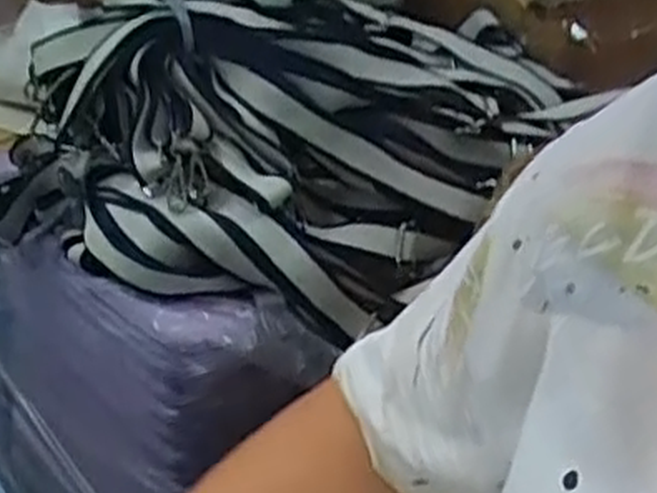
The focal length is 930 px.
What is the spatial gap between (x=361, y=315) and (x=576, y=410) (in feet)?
1.98

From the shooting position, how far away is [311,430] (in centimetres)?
43.2

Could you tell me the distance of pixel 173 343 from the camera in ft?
2.66

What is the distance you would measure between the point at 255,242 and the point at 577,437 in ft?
2.03

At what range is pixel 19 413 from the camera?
1.16 metres

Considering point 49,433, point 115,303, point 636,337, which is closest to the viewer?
point 636,337

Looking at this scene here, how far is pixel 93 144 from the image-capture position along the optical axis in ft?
2.75

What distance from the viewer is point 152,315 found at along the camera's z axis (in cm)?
82.4

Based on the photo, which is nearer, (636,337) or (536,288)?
(636,337)

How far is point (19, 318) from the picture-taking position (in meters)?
1.06

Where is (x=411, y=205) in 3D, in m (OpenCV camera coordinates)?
(0.077, -0.038, 0.878)

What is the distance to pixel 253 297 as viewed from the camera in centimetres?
83.6

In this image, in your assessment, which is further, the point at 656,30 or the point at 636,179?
the point at 656,30

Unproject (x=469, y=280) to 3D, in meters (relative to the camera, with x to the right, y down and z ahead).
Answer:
(0.053, 0.013, 0.351)

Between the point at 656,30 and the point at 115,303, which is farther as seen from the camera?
the point at 656,30

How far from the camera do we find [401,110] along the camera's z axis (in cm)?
90.6

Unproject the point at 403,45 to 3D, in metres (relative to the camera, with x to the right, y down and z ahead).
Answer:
(0.076, -0.205, 0.969)

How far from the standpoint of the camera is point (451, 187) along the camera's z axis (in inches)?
34.99

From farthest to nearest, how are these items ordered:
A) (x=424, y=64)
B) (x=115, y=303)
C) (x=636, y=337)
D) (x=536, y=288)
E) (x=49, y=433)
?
1. (x=49, y=433)
2. (x=424, y=64)
3. (x=115, y=303)
4. (x=536, y=288)
5. (x=636, y=337)

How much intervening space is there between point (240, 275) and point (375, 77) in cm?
24.1

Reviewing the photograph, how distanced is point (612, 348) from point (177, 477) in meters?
0.70

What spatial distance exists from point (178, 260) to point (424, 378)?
0.48m

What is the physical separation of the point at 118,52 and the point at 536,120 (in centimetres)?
39.3
